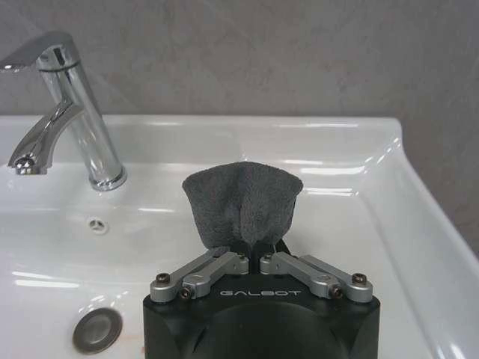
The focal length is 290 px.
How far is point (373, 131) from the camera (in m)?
0.390
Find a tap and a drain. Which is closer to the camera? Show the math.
Tap: pixel (54, 52), depth ≈ 27.2 cm
Drain: pixel (99, 328), depth ≈ 36.4 cm
Depths: 27.2 < 36.4
Answer: tap
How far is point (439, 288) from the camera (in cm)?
26.1
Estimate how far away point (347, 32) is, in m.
0.338
